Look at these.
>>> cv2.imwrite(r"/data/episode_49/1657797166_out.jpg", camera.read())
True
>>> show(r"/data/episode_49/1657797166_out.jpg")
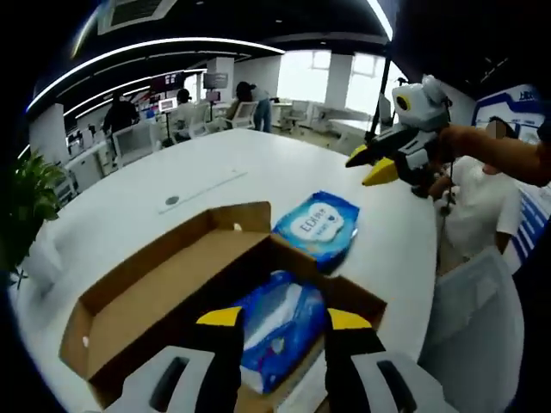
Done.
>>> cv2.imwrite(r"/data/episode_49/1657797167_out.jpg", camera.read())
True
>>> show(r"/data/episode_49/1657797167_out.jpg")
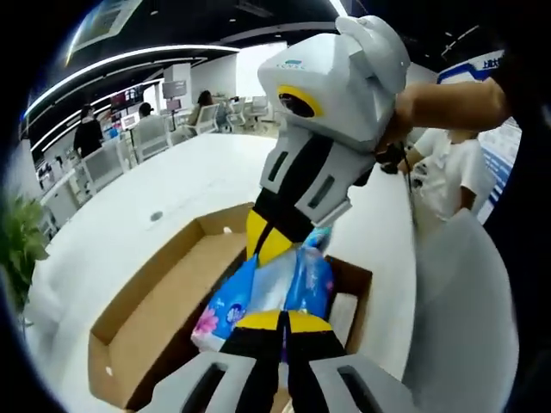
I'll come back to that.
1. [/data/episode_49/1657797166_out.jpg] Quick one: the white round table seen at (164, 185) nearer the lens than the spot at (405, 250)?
no
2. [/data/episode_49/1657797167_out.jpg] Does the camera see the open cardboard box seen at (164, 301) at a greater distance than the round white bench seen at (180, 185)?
no
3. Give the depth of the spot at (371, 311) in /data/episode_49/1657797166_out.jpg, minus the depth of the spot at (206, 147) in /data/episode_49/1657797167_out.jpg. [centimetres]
-61.1 cm
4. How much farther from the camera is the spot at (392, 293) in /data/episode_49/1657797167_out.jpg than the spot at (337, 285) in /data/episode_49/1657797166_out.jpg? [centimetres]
7.9 cm
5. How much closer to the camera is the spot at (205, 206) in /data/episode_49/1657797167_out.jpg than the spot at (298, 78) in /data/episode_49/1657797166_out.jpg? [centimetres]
322.3 cm
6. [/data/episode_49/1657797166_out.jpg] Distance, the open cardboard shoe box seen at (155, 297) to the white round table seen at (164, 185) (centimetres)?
43.2 cm
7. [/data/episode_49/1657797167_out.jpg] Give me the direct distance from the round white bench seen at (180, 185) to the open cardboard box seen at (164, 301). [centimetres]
42.8 cm
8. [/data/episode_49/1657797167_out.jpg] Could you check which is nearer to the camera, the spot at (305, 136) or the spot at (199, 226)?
the spot at (305, 136)
